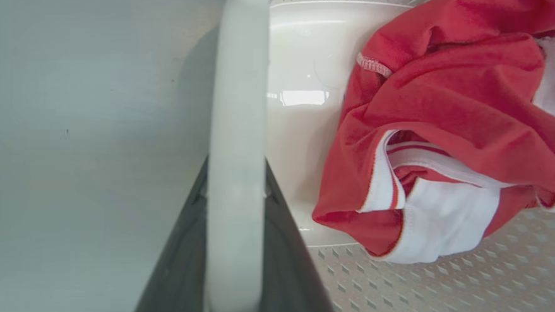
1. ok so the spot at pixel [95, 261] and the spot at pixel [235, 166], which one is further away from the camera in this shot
spot at pixel [95, 261]
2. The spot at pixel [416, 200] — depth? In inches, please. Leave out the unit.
7.8
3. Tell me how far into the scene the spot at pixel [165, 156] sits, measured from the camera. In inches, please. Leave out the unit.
8.1
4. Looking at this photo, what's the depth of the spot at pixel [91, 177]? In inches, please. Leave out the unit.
7.6
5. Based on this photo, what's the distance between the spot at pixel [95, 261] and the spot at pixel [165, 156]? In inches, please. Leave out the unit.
3.6
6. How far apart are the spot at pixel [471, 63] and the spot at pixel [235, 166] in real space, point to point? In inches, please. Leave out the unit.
7.3
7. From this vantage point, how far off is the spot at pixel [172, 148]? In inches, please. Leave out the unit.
8.1
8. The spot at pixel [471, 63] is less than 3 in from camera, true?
no
